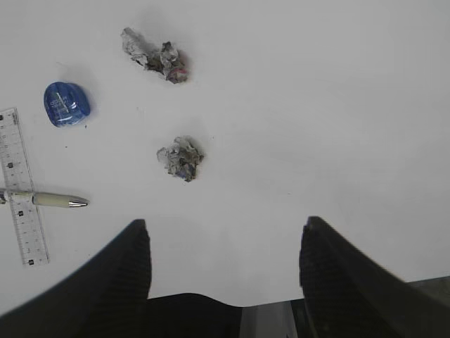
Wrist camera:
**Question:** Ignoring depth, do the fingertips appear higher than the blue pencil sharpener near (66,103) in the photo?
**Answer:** No

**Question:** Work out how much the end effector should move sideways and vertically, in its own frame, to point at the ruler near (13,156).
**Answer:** Left: 21.2 cm, then down: 7.6 cm

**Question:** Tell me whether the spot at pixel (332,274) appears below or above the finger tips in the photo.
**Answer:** Below

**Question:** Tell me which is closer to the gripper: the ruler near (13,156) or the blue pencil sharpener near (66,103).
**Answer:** The blue pencil sharpener

